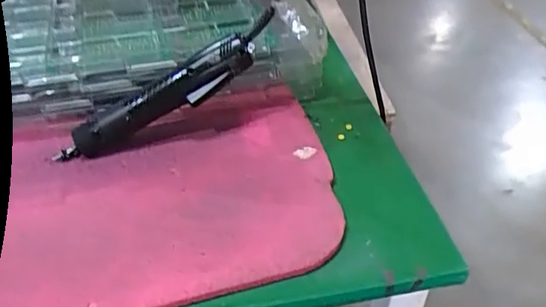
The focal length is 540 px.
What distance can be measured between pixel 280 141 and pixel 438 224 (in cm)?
18.0

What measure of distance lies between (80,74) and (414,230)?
379 mm

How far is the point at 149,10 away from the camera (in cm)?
71.0

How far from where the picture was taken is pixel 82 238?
471 millimetres

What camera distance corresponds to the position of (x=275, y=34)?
60.2 cm

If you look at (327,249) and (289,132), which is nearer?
(327,249)

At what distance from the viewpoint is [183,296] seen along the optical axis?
428mm

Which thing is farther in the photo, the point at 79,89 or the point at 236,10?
the point at 236,10

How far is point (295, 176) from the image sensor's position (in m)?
0.530

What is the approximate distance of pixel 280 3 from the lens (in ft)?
1.792

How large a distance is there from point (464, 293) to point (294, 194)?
1227mm

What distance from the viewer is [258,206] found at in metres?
0.502

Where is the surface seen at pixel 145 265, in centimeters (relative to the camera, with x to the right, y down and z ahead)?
(-10.5, 9.3, 44.5)

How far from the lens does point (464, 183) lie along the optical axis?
160.8 cm

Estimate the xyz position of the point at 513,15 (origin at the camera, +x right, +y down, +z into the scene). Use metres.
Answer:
(1.049, -0.603, 2.352)

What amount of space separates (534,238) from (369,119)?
1166 millimetres

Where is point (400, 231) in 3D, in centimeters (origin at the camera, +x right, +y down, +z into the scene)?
(11.9, 7.3, 50.3)

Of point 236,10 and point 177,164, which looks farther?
point 236,10

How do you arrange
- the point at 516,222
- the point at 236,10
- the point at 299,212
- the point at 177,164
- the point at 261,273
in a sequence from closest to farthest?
the point at 261,273 < the point at 299,212 < the point at 177,164 < the point at 236,10 < the point at 516,222

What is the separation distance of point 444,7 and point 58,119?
209.8 cm

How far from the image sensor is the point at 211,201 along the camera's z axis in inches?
19.85

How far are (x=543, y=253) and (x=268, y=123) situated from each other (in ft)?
4.082

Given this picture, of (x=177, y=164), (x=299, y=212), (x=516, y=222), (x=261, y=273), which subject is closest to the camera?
(x=261, y=273)
